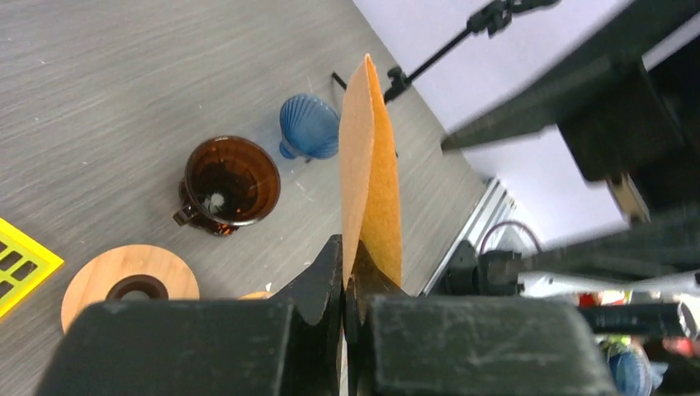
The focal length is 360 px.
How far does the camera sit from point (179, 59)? About 48.7 centimetres.
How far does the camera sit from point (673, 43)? About 14.9 centimetres.
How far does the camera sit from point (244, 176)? About 44.9 centimetres.
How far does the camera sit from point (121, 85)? About 43.5 centimetres.
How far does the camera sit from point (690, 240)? About 12.6 centimetres.
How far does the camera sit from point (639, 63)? About 15.3 centimetres.
